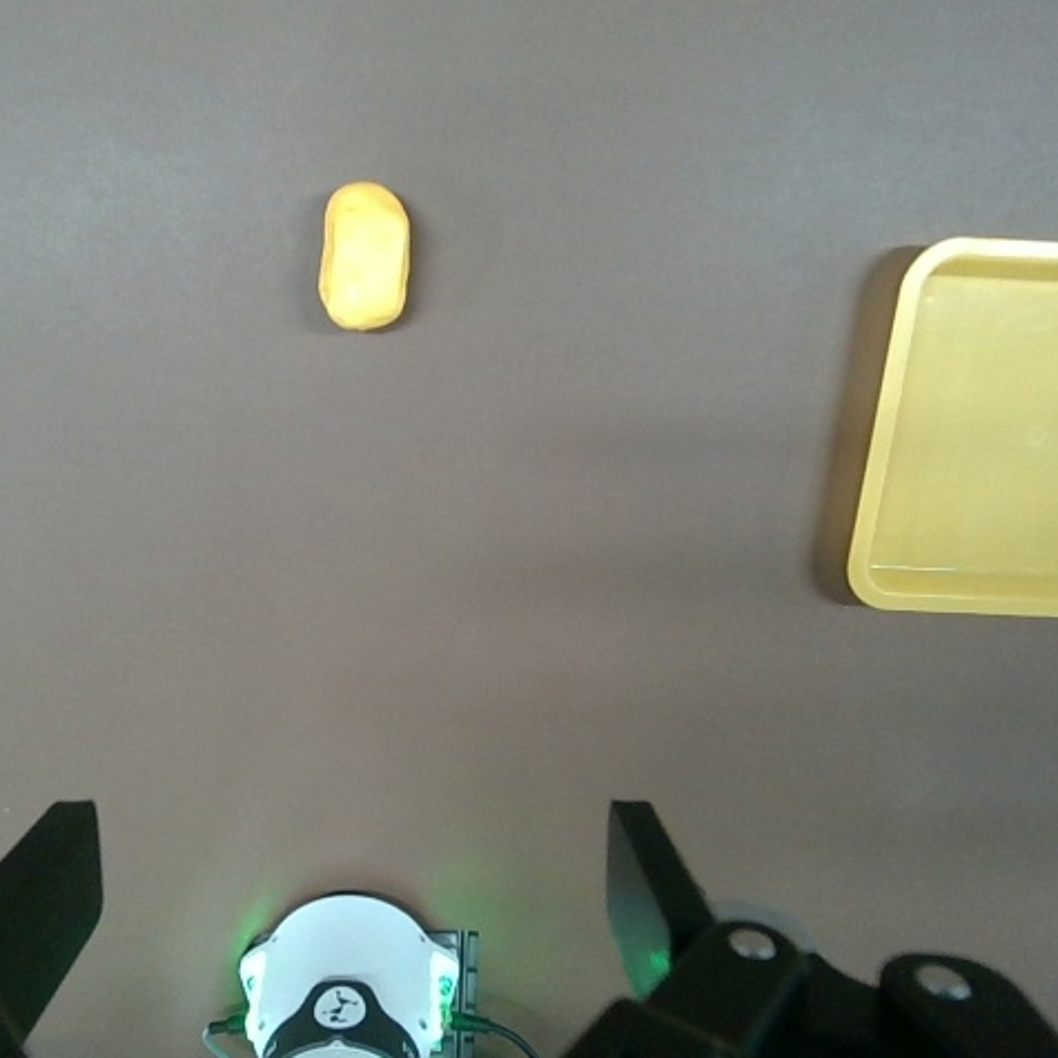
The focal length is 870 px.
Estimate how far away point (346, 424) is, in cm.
62.2
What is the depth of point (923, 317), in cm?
59.8
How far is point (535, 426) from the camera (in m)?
0.620
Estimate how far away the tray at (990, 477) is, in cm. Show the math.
Actual span ≈ 26.3 cm
Edge pixels: (981, 611), (996, 241)
Apparent span = √((996 − 981)² + (611 − 241)²) = 370 px
Distance = focal length × actual span ÷ apparent span = 870 × 26.3 ÷ 370 = 61.8 cm
